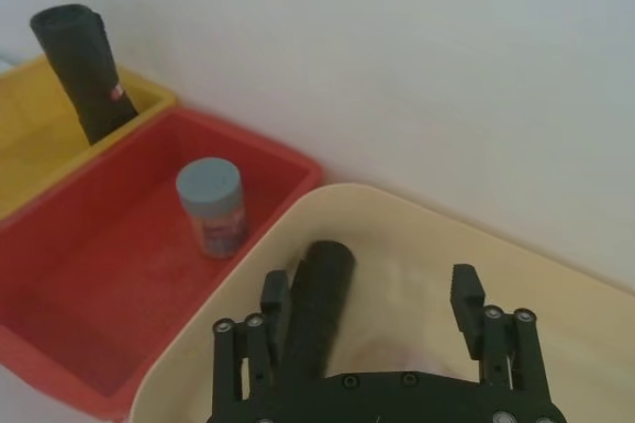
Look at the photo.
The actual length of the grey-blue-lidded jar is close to 88 mm.
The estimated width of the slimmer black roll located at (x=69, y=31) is 48 mm.
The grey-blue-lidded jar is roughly 42 mm across.
